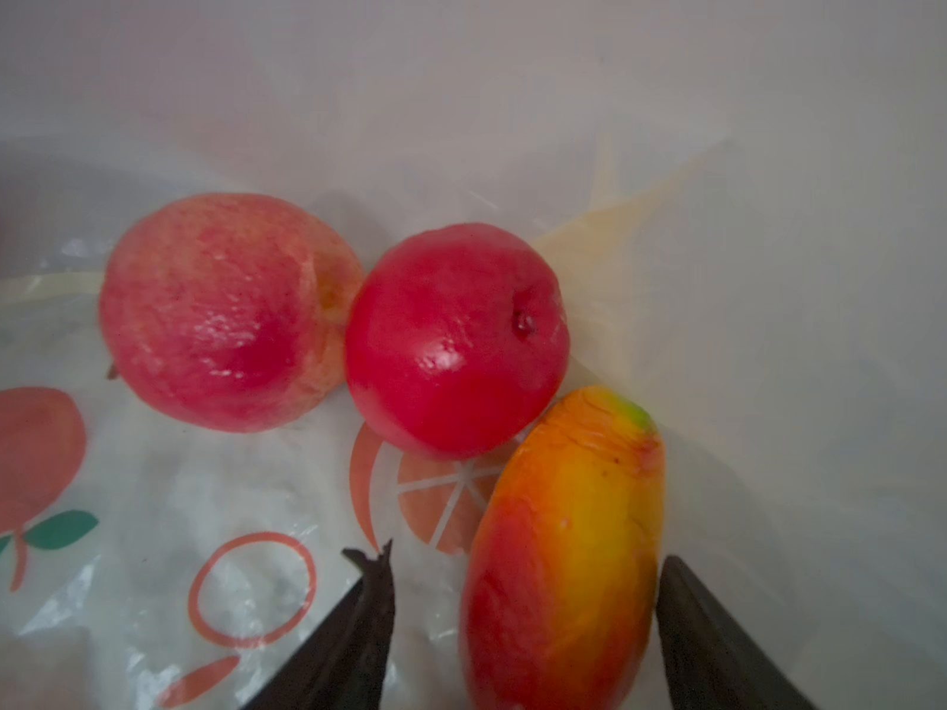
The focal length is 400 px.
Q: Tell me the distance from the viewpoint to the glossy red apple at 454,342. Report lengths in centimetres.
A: 9.5 centimetres
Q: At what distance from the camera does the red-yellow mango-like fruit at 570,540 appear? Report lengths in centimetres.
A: 8.6 centimetres
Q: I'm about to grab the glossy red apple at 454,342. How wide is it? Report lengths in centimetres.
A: 6.0 centimetres
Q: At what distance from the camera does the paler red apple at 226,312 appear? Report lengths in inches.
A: 3.7 inches
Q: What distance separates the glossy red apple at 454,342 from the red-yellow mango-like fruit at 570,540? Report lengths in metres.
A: 0.049 metres
